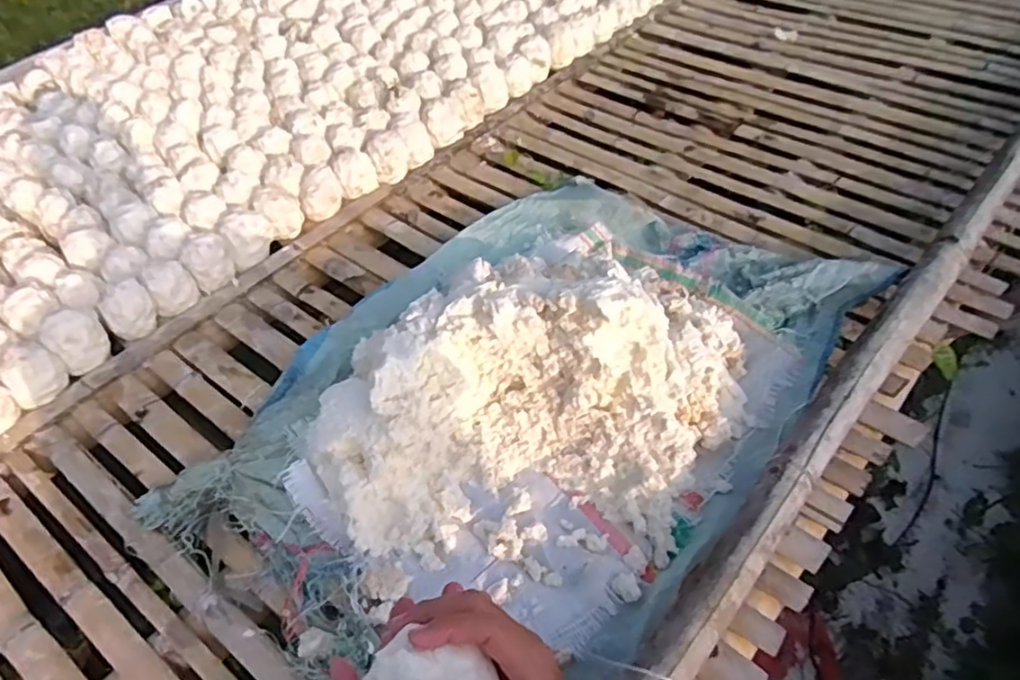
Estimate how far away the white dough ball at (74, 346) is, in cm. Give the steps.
Endpoints: (57, 310), (91, 370)
Actual size ≈ 11.0 cm
Size in the image = sqrt((91 - 57)^2 + (370 - 310)^2) = 69 px
Focal length ≈ 650 px
Distance from the camera = focal length * actual size / size in the image = 650 * 11.0 / 69 = 103.6 cm
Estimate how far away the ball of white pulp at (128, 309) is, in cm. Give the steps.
Endpoints: (113, 283), (143, 337)
Actual size ≈ 10.2 cm
Size in the image = sqrt((143 - 113)^2 + (337 - 283)^2) = 62 px
Distance from the camera = focal length * actual size / size in the image = 650 * 10.2 / 62 = 106.9 cm
